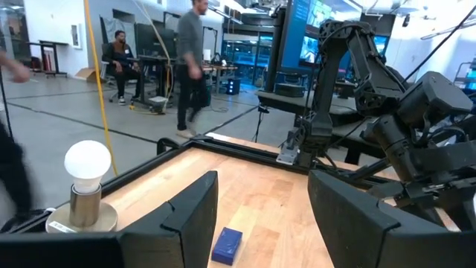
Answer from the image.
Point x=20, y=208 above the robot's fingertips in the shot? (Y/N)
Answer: N.
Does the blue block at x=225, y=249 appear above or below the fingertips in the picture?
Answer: In the picture, the blue block at x=225, y=249 is below the fingertips.
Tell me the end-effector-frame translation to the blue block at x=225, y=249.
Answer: Move the gripper 3.3 centimeters left, 23.6 centimeters down and 19.3 centimeters forward.
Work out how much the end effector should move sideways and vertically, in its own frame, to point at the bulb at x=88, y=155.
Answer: In the end effector's frame, pointing the fingers straight at the bulb at x=88, y=155 calls for a shift of 22.5 centimeters left and 8.4 centimeters down.
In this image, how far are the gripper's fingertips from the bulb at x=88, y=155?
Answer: It measures 31.9 centimeters.
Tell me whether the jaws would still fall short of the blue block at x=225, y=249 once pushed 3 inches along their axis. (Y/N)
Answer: Y
